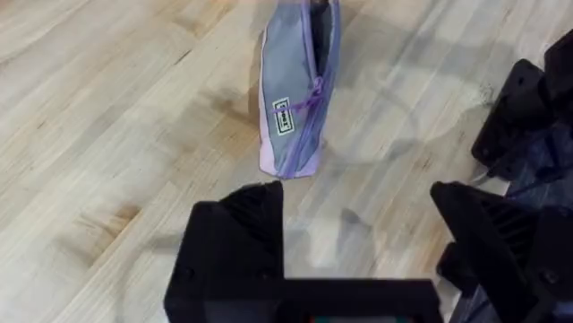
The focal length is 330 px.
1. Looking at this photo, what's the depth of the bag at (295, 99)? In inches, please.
13.5 in
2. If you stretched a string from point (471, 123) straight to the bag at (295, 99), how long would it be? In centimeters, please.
28.3 cm
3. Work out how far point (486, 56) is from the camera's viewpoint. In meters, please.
0.507 m
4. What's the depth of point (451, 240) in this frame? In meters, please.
0.410 m
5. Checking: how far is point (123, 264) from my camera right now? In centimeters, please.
33.8 cm
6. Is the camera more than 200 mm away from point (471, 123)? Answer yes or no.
yes
